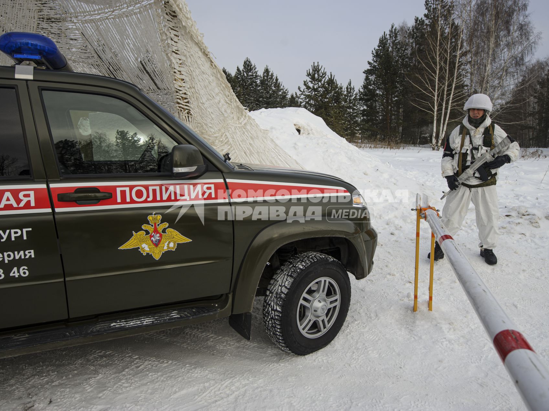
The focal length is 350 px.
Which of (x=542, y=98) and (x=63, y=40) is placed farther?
(x=542, y=98)

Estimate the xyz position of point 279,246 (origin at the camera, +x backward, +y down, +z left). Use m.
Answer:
(-2.45, 0.29, -0.04)

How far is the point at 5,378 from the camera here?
7.86 feet

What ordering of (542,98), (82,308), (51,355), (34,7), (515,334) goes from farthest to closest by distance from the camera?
(542,98), (34,7), (51,355), (82,308), (515,334)

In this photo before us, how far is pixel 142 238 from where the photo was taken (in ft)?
6.95

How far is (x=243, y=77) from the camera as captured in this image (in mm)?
39676

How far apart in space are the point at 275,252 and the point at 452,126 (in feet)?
89.9

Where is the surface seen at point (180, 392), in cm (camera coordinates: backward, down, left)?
(-225, 120, 60)

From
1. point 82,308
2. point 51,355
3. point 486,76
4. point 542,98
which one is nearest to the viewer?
point 82,308

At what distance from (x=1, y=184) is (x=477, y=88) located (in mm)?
24030

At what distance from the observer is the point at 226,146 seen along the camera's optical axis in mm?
5806

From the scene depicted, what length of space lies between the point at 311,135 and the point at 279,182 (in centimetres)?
798

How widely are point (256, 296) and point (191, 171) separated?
3.72 ft

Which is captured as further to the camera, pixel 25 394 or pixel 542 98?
pixel 542 98

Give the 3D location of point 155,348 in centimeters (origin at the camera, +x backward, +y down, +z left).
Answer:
(-278, 113, 94)

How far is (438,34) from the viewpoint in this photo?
18.0m

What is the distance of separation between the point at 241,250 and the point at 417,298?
202 centimetres

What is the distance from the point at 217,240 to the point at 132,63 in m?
3.85

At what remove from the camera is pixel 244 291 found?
2401 mm

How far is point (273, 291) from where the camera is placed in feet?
8.22

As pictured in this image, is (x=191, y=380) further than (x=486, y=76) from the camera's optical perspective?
No

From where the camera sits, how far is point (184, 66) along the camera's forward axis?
504cm

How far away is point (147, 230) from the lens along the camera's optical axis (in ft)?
6.95
